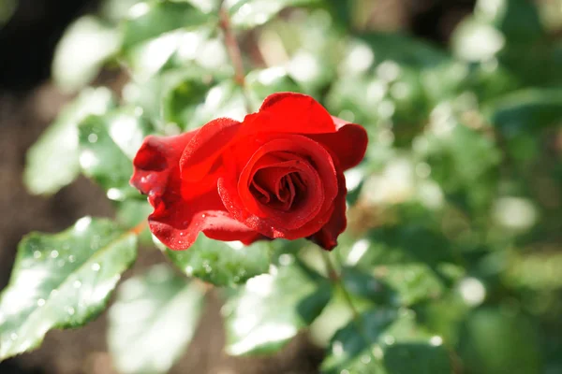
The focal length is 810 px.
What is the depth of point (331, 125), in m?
0.271
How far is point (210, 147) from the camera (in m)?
0.266
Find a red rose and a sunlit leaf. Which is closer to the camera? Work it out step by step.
Red rose: pixel (253, 175), depth ~ 26.5 cm
Sunlit leaf: pixel (273, 309), depth ~ 35.1 cm
Comparison: 26.5 < 35.1
Closer to the camera: red rose
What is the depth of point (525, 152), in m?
0.451
